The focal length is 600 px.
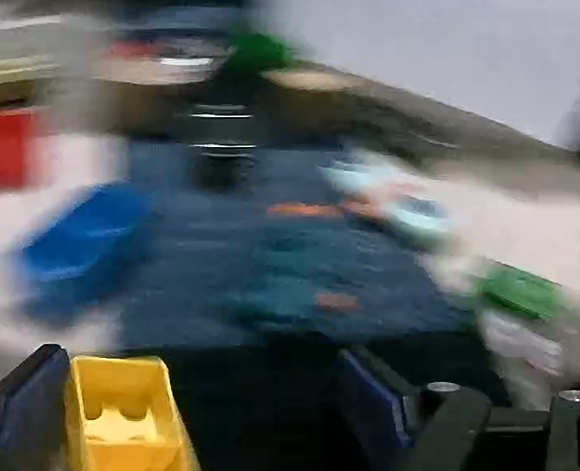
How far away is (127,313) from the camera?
18.9 centimetres

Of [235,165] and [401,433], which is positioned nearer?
[401,433]

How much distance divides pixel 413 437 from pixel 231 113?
8.79 inches

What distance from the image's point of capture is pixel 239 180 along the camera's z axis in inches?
10.48

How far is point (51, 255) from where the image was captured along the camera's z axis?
176 mm

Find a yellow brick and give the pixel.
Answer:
[132, 445]

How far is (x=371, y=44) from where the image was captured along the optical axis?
0.385 metres

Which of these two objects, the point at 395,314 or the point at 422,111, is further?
the point at 422,111

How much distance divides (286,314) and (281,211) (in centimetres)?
7.9

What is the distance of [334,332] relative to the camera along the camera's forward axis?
8.00 inches

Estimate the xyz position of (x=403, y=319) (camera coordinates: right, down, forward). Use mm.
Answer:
(42, 30, 216)

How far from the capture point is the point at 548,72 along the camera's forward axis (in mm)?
348

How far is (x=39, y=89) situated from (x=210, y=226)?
128 millimetres

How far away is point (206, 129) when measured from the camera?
270 millimetres

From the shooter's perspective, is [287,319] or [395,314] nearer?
[287,319]

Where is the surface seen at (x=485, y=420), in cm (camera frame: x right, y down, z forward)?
(3.3, 3.0, 9.3)

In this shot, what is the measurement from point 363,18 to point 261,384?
272mm

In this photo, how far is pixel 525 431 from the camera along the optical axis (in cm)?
9.1
